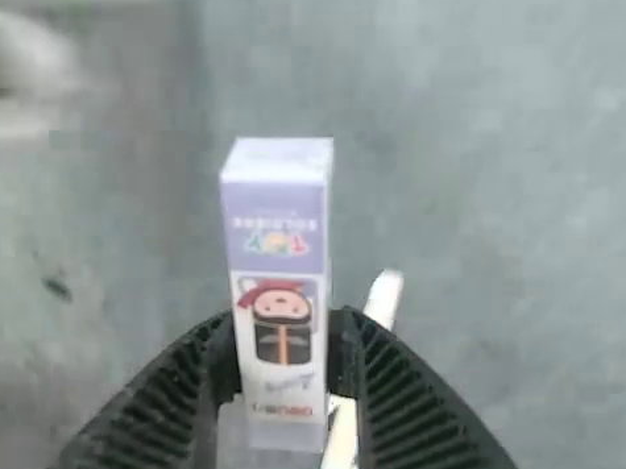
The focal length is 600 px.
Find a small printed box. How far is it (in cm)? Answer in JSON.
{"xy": [273, 178], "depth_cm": 10.7}
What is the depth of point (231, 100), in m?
0.25
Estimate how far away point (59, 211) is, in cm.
24.6
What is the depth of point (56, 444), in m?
0.24
